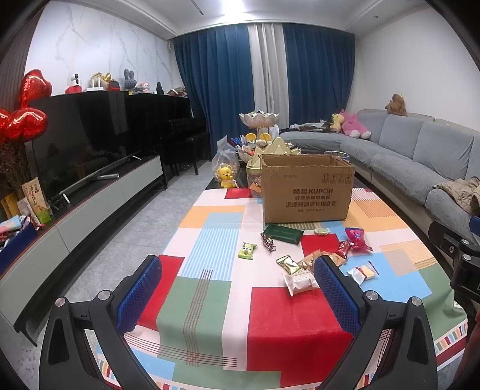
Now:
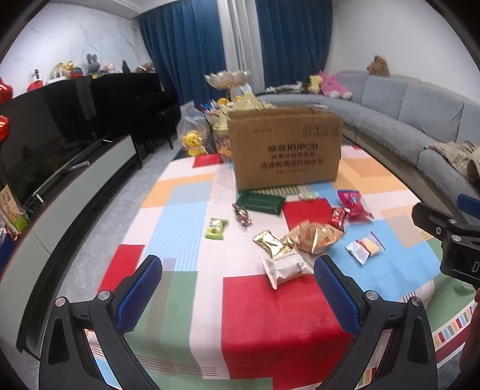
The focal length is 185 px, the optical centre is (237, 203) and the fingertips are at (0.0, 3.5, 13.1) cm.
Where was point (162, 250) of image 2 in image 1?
[201, 263]
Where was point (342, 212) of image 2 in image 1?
[347, 245]
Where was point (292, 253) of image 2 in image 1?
[306, 272]
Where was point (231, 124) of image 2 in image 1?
[265, 169]
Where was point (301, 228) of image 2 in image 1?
[313, 255]
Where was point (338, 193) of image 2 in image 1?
[346, 230]
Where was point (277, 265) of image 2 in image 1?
[294, 279]
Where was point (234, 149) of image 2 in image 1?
[267, 190]
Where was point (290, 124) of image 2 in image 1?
[312, 172]
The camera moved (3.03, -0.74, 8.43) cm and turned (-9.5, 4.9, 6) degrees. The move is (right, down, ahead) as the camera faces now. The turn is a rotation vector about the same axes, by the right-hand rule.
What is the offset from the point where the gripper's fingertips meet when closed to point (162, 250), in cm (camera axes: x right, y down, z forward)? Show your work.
Match in image 1: (201, 263)
Lens distortion: too large to triangulate
Depth ≈ 28.5 cm
Right of the camera ≈ -12.6 cm
Down from the camera ≈ 7.9 cm
From the fingertips = (right, down, depth) − fingertips = (-12.6, 7.9, 28.5) − (0.0, 3.5, 13.1) = (-12.6, 4.4, 15.4) cm
Is that point where the fingertips would close? no
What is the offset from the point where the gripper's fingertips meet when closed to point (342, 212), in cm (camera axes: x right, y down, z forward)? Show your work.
Match in image 1: (347, 245)
Lens distortion: too large to triangulate
Depth ≈ 28.0 cm
Right of the camera ≈ 18.0 cm
Down from the camera ≈ 1.5 cm
From the fingertips = (right, down, depth) − fingertips = (18.0, 1.5, 28.0) − (0.0, 3.5, 13.1) = (18.0, -2.0, 14.9) cm
Is that point where the fingertips would close? no
